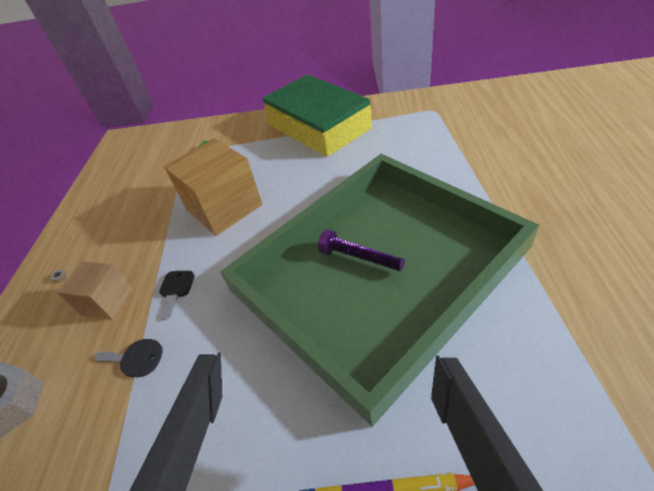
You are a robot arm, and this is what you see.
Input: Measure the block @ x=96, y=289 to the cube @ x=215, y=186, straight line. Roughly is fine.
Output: 11 cm
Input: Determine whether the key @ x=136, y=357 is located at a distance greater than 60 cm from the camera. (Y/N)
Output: N
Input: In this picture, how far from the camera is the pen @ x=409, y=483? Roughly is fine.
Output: 20 cm
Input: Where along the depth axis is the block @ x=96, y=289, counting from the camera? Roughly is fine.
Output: 28 cm
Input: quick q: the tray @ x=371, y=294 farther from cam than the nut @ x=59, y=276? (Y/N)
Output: N
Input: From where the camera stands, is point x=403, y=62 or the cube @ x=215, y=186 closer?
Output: the cube @ x=215, y=186
